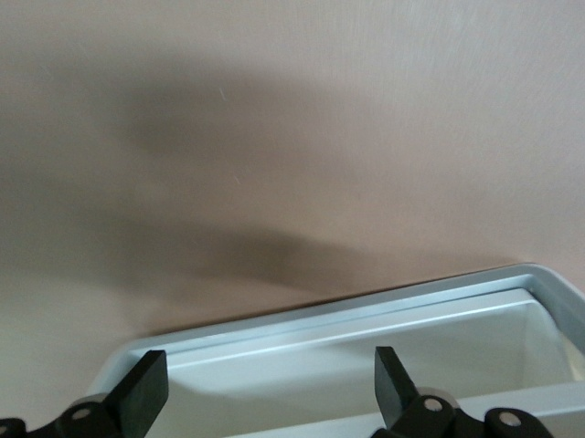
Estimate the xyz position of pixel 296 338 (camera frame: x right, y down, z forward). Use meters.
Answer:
(0.001, 0.070, 0.214)

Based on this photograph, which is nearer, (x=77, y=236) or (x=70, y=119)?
(x=70, y=119)

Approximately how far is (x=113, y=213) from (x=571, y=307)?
0.825ft

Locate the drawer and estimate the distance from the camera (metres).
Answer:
(366, 314), 0.212 metres

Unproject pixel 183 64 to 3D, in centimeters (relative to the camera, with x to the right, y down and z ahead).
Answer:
(-5.4, -7.6, 16.8)

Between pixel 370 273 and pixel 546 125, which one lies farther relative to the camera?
pixel 370 273

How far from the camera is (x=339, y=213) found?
0.665 ft

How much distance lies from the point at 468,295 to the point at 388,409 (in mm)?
108

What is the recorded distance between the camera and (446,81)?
0.168 metres

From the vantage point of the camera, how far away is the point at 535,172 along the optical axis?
18.8 centimetres

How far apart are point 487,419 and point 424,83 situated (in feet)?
0.464

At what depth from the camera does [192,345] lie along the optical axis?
22.9cm

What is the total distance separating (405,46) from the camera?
0.531 ft

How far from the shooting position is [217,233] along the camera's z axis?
0.211m

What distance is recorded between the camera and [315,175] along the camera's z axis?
0.193 m

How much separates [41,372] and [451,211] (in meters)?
0.320

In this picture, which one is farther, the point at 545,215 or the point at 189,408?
the point at 189,408

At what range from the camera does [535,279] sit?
0.199 meters
